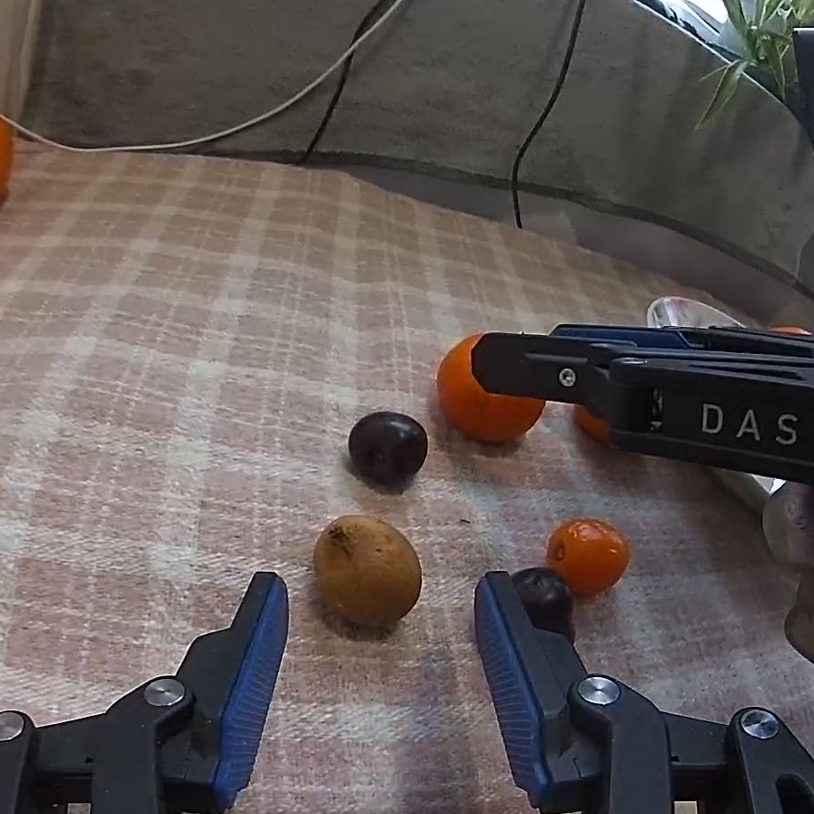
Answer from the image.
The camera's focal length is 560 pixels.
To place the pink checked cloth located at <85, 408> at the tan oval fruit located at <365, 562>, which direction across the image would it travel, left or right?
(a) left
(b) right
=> b
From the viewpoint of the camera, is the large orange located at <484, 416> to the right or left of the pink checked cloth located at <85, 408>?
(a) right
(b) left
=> a
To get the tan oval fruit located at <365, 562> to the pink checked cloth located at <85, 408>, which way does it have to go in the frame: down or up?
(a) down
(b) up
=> b
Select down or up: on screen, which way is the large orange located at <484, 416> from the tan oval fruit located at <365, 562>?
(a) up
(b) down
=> a
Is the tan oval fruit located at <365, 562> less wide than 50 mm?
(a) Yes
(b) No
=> a
